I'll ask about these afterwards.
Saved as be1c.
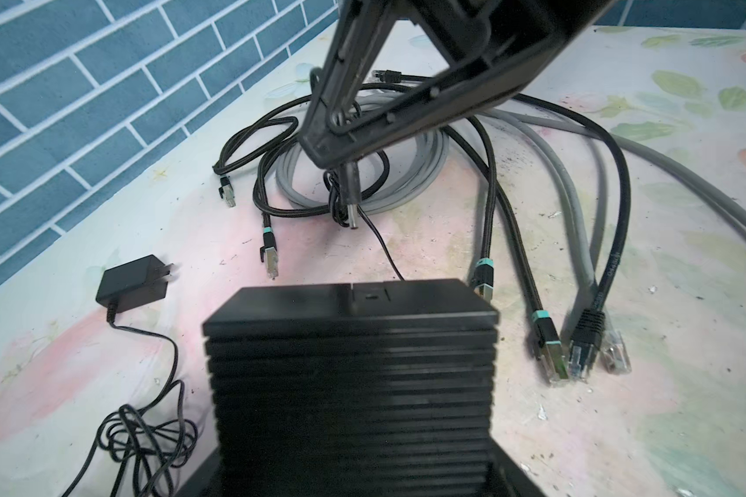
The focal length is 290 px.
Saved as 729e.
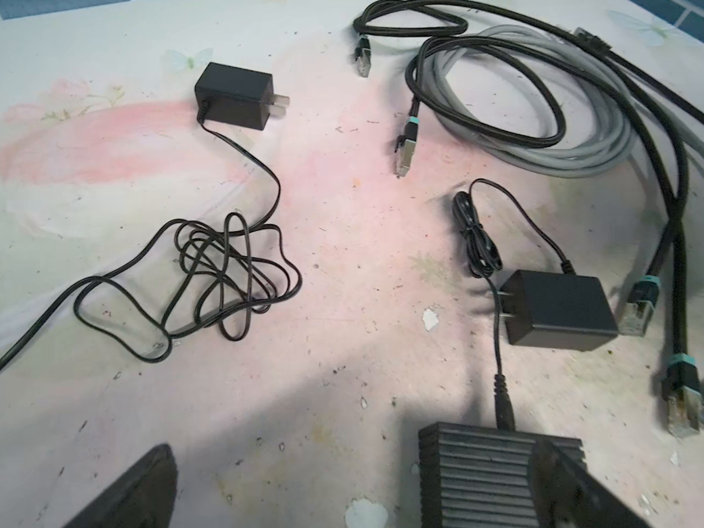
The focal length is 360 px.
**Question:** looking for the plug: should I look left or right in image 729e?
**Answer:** Left.

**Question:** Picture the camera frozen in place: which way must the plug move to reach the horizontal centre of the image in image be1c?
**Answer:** Left.

